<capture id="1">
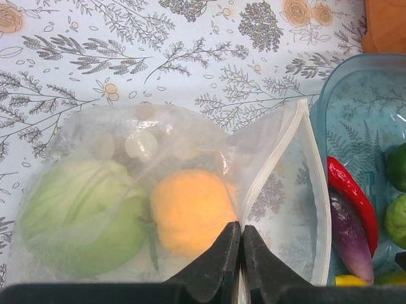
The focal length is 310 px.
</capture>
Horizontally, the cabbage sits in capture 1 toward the left.
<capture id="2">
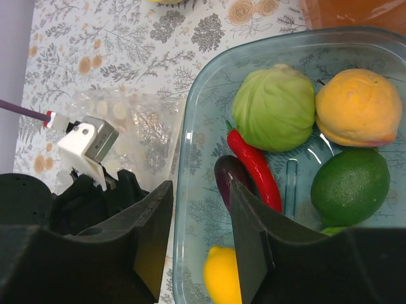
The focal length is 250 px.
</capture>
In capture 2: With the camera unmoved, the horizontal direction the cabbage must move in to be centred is left.
